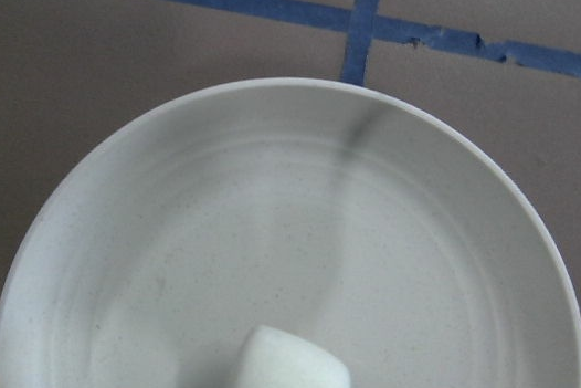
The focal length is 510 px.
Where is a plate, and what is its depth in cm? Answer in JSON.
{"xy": [315, 209], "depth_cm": 19.8}
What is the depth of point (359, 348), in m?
0.194
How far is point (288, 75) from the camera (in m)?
0.207
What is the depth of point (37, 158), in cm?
20.5
